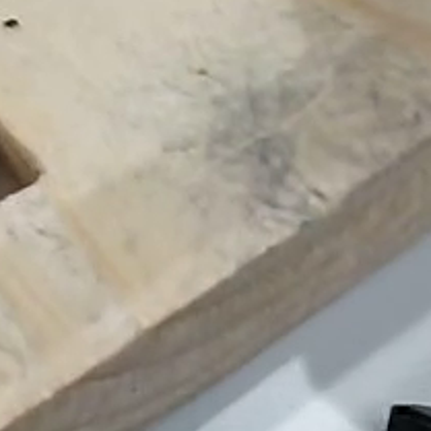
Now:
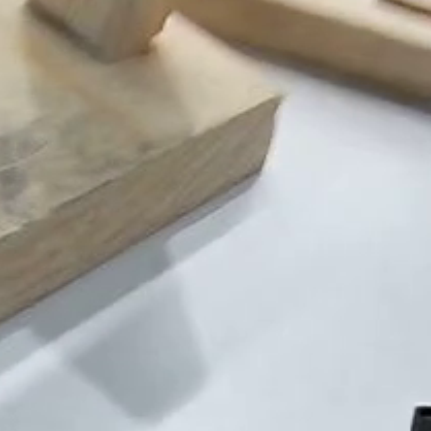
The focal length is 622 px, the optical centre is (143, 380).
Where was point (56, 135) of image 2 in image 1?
[333, 75]
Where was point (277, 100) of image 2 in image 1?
out of view
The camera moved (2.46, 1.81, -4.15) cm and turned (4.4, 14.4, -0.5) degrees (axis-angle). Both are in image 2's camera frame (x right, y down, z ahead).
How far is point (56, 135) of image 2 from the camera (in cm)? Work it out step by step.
Match in image 1: (333, 75)
Lens distortion: small
Corrected for the turn = (333, 75) rotated by (-4.4, -14.4, 0.5) degrees = (170, 145)
Parallax in x = 170 - 56 = 114 px
Pixels from centre = 170 - 143 = 27 px
Depth = (focal length · move right - pixels from centre · move ahead) / parallax = (622 · 2.46 - 27 · (-4.15)) / 114 = (1530.12 - (-112.05)) / 114 = 1642.17 / 114 = 14.4 cm
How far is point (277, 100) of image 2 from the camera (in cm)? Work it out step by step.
Match in image 1: out of view, so can't triangulate
Estimated depth ≈ 16.9 cm
